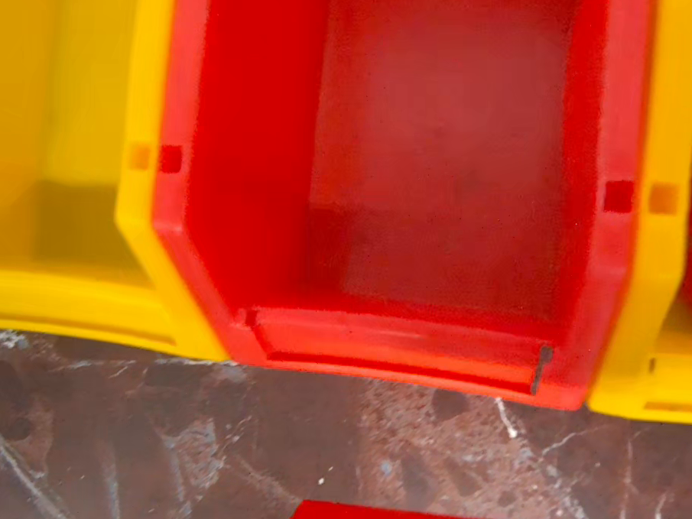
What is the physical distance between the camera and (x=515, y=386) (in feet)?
0.516

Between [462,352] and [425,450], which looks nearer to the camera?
[462,352]

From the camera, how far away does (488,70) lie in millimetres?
195

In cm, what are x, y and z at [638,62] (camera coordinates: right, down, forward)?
(6.8, -4.3, 11.0)

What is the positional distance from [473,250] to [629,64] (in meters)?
0.093

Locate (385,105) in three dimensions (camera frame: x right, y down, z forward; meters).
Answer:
(0.017, -0.057, 0.207)

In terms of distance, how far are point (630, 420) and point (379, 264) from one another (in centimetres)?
11.0

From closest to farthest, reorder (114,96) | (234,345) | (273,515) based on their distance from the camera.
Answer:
(234,345), (273,515), (114,96)

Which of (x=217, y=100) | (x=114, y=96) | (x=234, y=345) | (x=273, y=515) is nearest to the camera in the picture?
(x=217, y=100)

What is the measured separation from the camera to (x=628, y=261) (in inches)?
4.29

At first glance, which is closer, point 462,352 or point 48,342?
point 462,352

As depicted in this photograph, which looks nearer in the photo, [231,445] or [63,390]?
[231,445]

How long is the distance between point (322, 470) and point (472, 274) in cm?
9.5

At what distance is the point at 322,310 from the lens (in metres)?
0.167

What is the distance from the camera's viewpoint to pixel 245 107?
6.48 inches

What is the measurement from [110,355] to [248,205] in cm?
11.3

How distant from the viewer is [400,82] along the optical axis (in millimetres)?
205

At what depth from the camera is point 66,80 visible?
0.826 ft

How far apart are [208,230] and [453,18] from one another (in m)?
0.122

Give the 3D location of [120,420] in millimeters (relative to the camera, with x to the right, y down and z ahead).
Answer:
(-92, 65, 240)

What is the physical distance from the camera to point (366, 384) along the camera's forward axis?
8.17 inches

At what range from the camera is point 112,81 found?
245mm

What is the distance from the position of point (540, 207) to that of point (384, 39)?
3.45 inches
